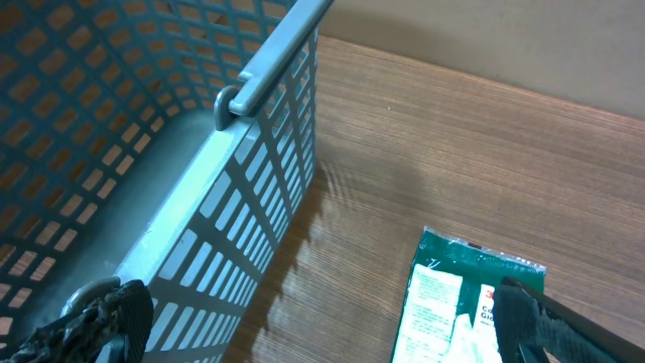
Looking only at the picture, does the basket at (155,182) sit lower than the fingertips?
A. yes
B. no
B

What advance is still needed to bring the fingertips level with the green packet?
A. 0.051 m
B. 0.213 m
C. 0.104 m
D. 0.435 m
B

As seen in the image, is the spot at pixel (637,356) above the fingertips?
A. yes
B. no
B

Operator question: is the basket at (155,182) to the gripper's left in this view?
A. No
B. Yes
B

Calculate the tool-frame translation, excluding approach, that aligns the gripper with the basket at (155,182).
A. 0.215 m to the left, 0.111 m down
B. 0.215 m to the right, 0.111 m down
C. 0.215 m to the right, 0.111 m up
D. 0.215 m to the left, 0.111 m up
A

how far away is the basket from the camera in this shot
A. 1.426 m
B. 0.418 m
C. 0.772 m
B

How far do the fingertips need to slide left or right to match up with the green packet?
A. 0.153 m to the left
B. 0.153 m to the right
B

